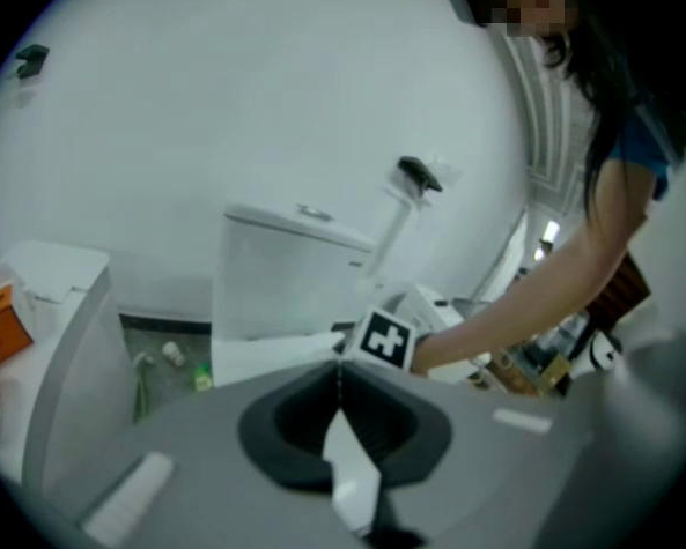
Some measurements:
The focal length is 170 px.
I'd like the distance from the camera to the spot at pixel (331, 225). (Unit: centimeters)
approx. 38 cm
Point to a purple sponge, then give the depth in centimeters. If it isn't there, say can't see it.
can't see it
